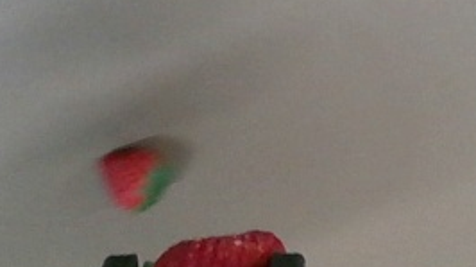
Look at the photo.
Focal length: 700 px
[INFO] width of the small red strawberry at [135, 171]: 32 mm.
